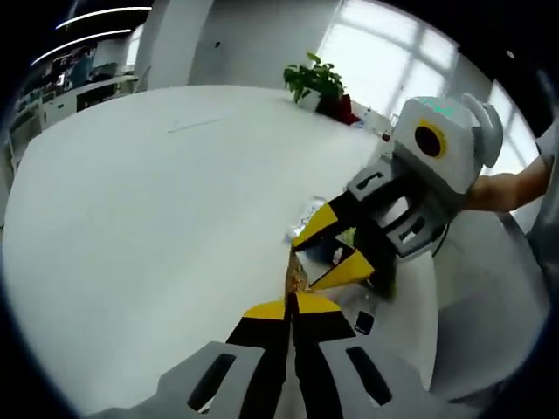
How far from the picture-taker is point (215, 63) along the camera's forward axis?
2.253 m

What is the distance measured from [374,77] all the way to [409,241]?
8.499 feet

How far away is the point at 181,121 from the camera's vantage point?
353 millimetres

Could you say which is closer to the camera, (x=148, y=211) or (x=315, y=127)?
(x=148, y=211)

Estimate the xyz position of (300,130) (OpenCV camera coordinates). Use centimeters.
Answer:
(5.5, -24.5, 53.6)

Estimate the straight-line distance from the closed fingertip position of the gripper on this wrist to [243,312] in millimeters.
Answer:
42

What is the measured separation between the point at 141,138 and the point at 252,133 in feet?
0.818

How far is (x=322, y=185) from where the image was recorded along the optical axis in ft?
1.028

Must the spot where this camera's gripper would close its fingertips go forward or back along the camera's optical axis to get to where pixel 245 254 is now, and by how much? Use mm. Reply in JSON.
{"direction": "forward", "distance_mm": 45}

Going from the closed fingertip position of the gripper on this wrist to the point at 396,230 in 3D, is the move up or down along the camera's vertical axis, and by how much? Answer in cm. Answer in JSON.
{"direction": "up", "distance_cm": 3.5}

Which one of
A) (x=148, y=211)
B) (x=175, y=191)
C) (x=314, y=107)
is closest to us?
(x=148, y=211)

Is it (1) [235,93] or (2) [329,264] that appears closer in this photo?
(2) [329,264]

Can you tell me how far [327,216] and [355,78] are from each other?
255.8 cm

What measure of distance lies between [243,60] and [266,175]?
2.992 metres

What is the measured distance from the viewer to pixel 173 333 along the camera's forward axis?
9.4 cm

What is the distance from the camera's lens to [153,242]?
142 mm

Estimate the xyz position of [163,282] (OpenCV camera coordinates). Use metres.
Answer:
(-0.099, 0.060, 0.121)

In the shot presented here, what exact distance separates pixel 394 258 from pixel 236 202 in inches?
7.01

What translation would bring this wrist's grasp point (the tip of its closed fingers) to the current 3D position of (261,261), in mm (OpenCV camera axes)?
(-18, -1, 45)

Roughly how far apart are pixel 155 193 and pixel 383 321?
0.971 feet

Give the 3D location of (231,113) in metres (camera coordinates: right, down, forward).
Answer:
(-0.154, -0.290, 0.488)

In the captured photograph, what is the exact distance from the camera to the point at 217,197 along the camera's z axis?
0.699 ft

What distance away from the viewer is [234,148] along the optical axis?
0.319 metres

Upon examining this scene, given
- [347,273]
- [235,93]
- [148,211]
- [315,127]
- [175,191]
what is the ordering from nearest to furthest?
[347,273] → [148,211] → [175,191] → [315,127] → [235,93]

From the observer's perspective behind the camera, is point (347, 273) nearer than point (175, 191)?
Yes

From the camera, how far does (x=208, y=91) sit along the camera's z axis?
0.700m

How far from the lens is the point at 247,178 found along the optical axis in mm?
261
